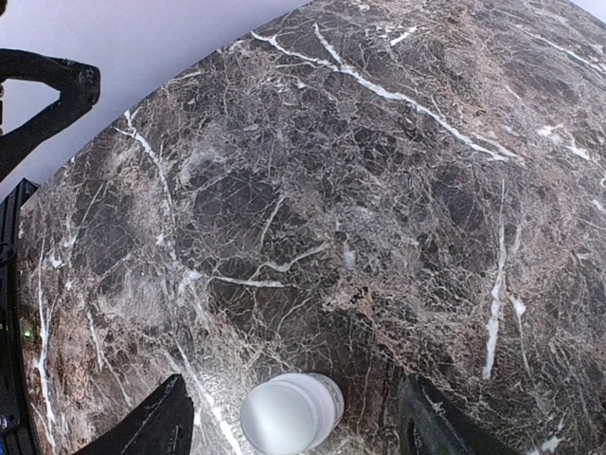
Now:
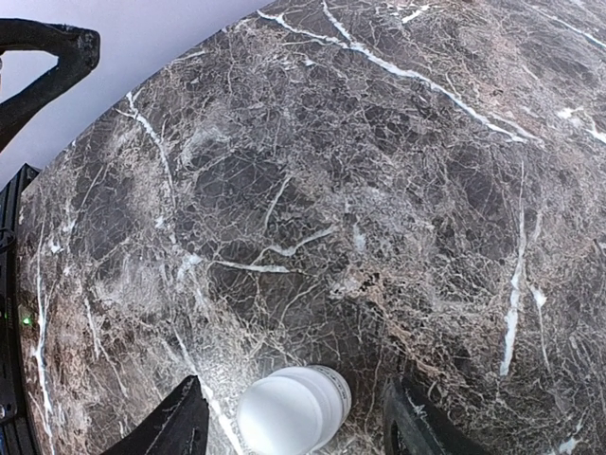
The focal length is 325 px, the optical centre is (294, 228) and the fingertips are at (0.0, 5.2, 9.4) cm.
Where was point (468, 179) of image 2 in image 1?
[451, 197]
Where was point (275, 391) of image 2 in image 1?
[273, 395]
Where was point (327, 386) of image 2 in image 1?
[321, 390]
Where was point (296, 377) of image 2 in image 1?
[293, 382]
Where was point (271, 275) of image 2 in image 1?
[267, 289]
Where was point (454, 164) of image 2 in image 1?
[438, 183]
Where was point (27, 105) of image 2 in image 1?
[32, 138]
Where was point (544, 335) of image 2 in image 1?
[524, 341]
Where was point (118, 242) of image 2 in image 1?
[120, 258]
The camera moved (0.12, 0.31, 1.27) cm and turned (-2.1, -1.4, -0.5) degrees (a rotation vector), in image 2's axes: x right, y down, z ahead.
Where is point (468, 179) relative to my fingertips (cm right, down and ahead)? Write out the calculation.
Same point in image 1: (451, 197)
Lens distortion: too large to triangulate
Depth by eye ≈ 15.9 cm
Right of the camera ≈ 9.5 cm
Down from the camera ≈ -2.7 cm
Offset = (right, down, depth) - fingertips = (9.5, -2.7, 15.9) - (0.0, 5.2, 9.4) = (9.5, -7.9, 6.5) cm
Would the fingertips close on that exact spot? no
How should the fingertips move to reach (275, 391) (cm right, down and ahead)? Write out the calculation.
Same point in image 1: (273, 395)
Lens distortion: too large to triangulate
Depth by eye ≈ 9.1 cm
Right of the camera ≈ -0.6 cm
Down from the camera ≈ 5.0 cm
Offset = (right, down, depth) - fingertips = (-0.6, 5.0, 9.1) - (0.0, 5.2, 9.4) = (-0.6, -0.2, -0.3) cm
Would the fingertips close on that exact spot? yes
